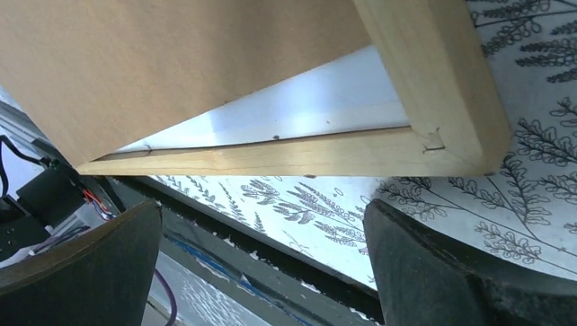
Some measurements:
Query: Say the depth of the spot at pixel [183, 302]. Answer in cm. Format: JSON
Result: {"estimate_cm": 63.0}
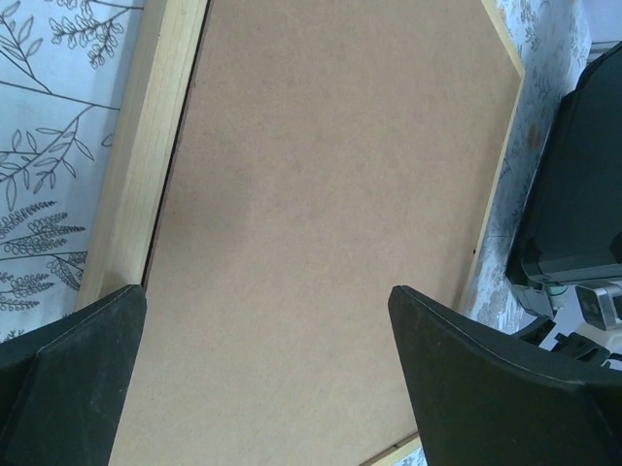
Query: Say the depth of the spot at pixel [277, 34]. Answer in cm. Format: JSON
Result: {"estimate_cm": 18.9}
